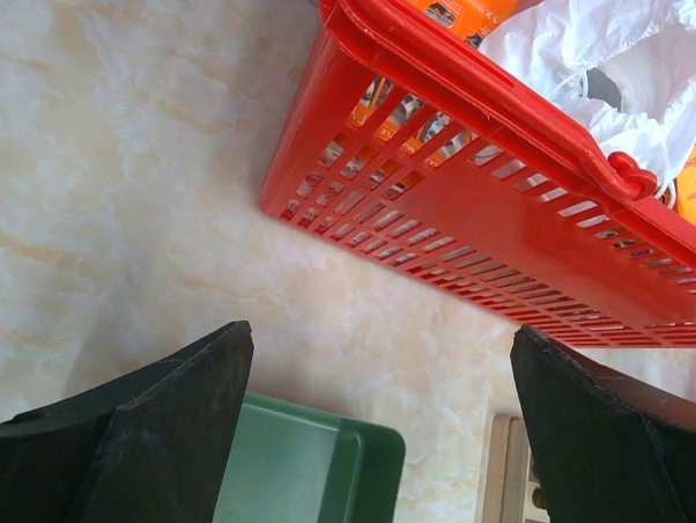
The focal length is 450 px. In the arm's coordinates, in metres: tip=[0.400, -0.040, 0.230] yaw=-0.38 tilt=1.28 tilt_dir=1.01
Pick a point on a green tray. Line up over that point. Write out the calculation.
Green tray: at (309, 488)
Spot straight below the gripper: (230, 393)
Error right in the picture ~ 0.065 m
Error up in the picture ~ -0.065 m
Picture right, in the arm's axes = (cos(yaw), sin(yaw)) = (cos(-0.38), sin(-0.38)) = (0.929, -0.371)
Picture up, in the arm's axes = (-sin(yaw), cos(yaw)) = (0.371, 0.929)
Move = error right * picture right + error up * picture up = 0.065 * (0.929, -0.371) + (-0.065) * (0.371, 0.929) = (0.036, -0.085) m
Target = tip + move = (0.400, -0.040) + (0.036, -0.085) = (0.436, -0.125) m
Distance to move = sqrt(0.036**2 + (-0.085)**2) = 0.092 m
Lined up already (within 0.02 m)? 0.092 >= 0.02, so no
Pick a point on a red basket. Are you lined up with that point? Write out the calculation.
Red basket: at (594, 265)
Spot straight below the gripper: (230, 393)
Error right in the picture ~ 0.190 m
Error up in the picture ~ 0.079 m
Picture right, in the arm's axes = (cos(yaw), sin(yaw)) = (cos(-0.38), sin(-0.38)) = (0.929, -0.371)
Picture up, in the arm's axes = (-sin(yaw), cos(yaw)) = (0.371, 0.929)
Move = error right * picture right + error up * picture up = 0.190 * (0.929, -0.371) + 0.079 * (0.371, 0.929) = (0.206, 0.003) m
Target = tip + move = (0.400, -0.040) + (0.206, 0.003) = (0.606, -0.037) m
Distance to move = sqrt(0.206**2 + 0.003**2) = 0.206 m
Lined up (within 0.02 m)? 0.206 >= 0.02, so no
